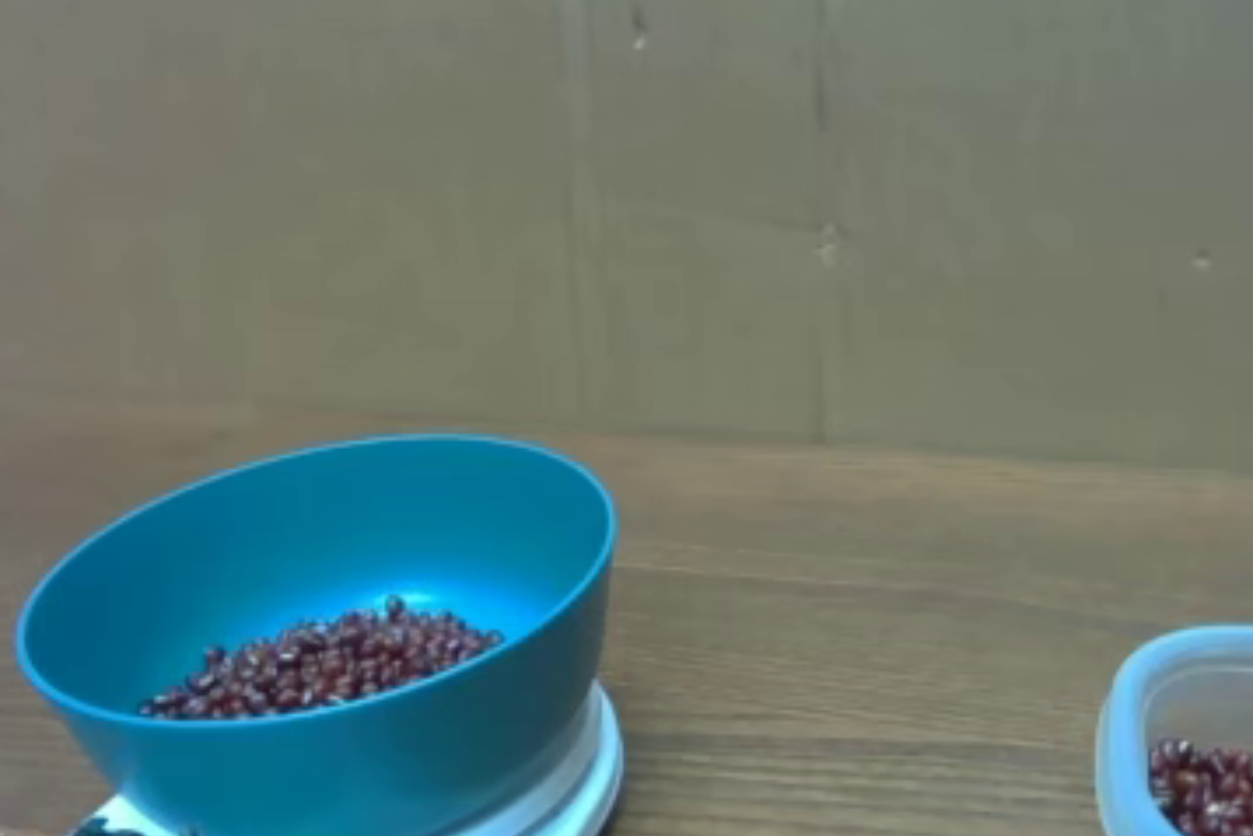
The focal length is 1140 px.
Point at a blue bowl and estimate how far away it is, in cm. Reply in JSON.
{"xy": [460, 522], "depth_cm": 40.7}
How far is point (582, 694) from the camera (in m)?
0.332
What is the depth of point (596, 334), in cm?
66.8
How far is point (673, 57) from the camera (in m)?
0.591
